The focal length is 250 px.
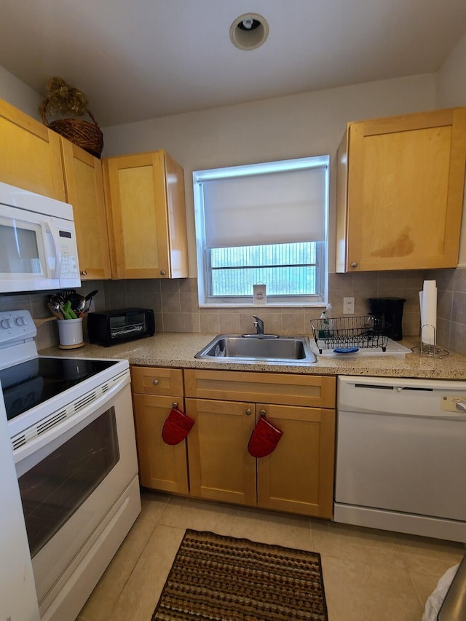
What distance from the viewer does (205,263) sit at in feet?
6.92

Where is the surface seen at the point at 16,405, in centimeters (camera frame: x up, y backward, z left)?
(-34, -91, 78)

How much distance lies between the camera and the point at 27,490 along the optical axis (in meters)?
0.91

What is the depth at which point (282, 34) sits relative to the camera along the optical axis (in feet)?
4.21

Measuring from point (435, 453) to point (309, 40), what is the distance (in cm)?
216

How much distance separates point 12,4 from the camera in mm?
1107

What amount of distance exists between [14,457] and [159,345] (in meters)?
0.96

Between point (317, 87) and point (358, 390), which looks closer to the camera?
point (358, 390)

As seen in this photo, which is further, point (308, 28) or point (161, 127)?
point (161, 127)

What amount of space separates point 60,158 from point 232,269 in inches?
50.7

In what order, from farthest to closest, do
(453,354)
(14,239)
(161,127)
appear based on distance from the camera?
1. (161,127)
2. (453,354)
3. (14,239)

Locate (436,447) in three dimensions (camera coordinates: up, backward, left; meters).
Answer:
(-0.64, -1.19, -0.96)

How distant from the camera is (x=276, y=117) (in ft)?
5.75

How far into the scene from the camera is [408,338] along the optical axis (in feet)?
5.54

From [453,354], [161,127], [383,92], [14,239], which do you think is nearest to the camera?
[14,239]

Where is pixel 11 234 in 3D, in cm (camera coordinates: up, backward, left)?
(33, -109, 96)

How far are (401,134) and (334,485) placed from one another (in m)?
1.90

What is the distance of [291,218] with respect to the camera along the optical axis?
1.88m

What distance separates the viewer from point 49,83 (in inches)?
59.3

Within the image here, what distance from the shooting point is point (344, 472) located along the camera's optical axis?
1307 mm

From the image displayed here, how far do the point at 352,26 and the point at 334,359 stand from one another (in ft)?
5.45

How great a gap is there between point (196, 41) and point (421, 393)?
2072 mm
